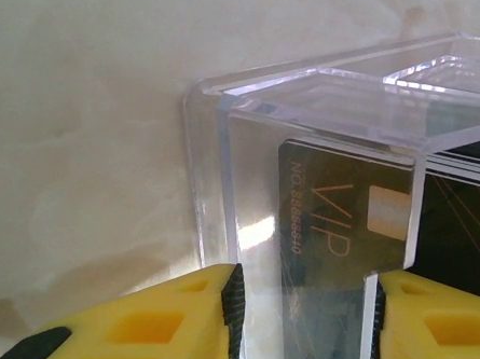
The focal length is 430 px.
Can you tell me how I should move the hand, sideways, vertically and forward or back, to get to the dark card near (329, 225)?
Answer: 0.6 centimetres right, 0.8 centimetres up, 1.1 centimetres forward
